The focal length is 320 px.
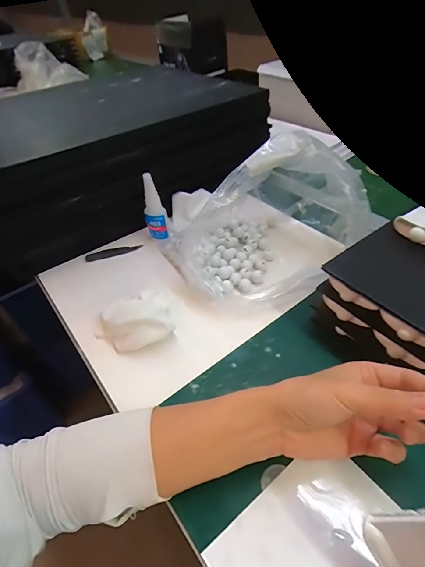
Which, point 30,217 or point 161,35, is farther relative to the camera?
point 161,35

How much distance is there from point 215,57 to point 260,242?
1021 mm

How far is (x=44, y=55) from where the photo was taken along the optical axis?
1.057 m

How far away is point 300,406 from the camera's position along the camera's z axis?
9.35 inches

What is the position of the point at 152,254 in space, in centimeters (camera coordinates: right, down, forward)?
(-9.7, -4.7, 52.6)

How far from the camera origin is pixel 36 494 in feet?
0.791

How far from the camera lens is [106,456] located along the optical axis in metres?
0.256

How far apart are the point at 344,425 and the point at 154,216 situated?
37.3 centimetres

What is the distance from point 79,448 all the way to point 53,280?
0.951ft

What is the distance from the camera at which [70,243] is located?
0.473 m

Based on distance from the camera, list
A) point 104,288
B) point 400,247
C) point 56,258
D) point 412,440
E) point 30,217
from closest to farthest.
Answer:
point 412,440 < point 400,247 < point 30,217 < point 56,258 < point 104,288

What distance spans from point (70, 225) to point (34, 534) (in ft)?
1.150

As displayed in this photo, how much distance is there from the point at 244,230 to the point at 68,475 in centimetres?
37.8

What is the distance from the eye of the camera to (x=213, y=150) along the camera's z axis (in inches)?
23.38

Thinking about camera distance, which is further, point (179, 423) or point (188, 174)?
point (188, 174)

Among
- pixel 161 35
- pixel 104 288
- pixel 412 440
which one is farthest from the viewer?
pixel 161 35

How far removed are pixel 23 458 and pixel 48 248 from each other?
0.291 metres

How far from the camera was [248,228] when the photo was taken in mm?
518

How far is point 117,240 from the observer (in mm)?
528

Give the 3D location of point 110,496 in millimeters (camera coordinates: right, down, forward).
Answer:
(-76, 159, 241)

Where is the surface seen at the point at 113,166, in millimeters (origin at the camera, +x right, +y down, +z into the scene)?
(-141, -166, 459)

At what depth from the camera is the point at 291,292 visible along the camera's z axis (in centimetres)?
40.7

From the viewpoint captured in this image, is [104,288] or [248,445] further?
[104,288]
